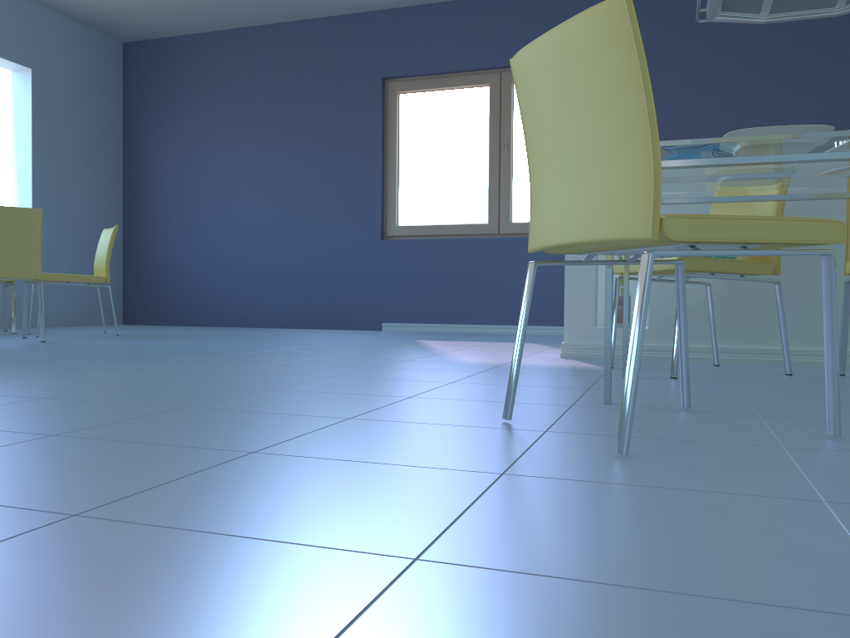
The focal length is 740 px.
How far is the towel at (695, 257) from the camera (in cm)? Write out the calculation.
Edge pixels: (661, 258), (737, 258)
Physical span ≈ 26.0 cm
Span in the image = 737 - 661 = 76 px
Depth = focal length × physical span / span in the image = 740 × 26.0 / 76 = 253.2 cm
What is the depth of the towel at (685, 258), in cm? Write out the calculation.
Edge pixels: (663, 258), (735, 258)
Physical span ≈ 24.6 cm
Span in the image = 735 - 663 = 72 px
Depth = focal length × physical span / span in the image = 740 × 24.6 / 72 = 252.8 cm
